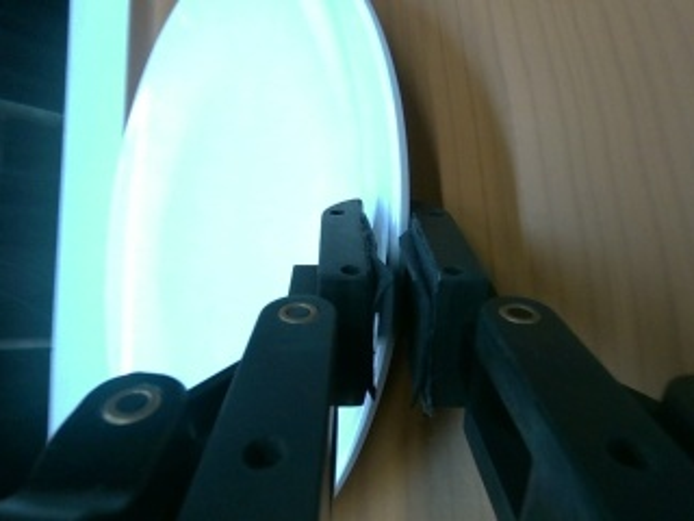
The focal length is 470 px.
(1) Range to the spot at (x=686, y=170) (cm)?
Solution: 8.6 cm
(2) camera to the spot at (x=85, y=37) distance pls
Give it in cm.
Solution: 40.6 cm
(3) The spot at (x=541, y=200) is how far from the camera (cm)?
Solution: 10.6 cm
(4) Estimate the camera's range to the spot at (x=595, y=246). Give it in cm.
Solution: 9.7 cm
(5) Check if the spot at (x=690, y=124) is closer to camera than the spot at (x=439, y=194). Yes or no?
Solution: Yes
